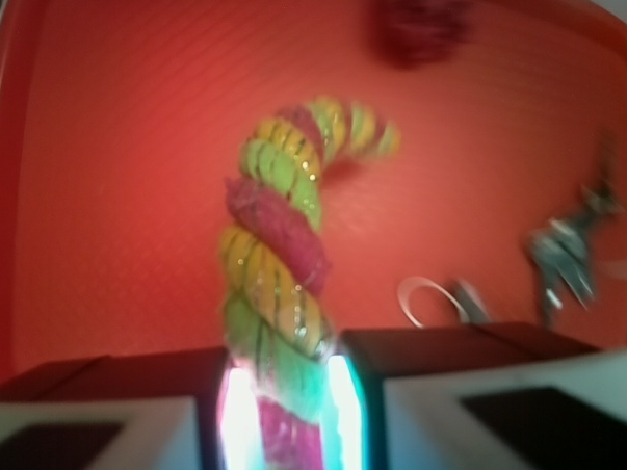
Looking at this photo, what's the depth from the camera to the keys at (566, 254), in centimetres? 19.9 centimetres
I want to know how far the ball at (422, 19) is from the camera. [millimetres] 154 millimetres
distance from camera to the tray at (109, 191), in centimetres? 17.1 centimetres
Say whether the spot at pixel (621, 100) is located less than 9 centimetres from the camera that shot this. no
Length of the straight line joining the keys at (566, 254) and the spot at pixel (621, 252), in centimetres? 4.4 centimetres
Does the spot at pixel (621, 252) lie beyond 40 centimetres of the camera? no
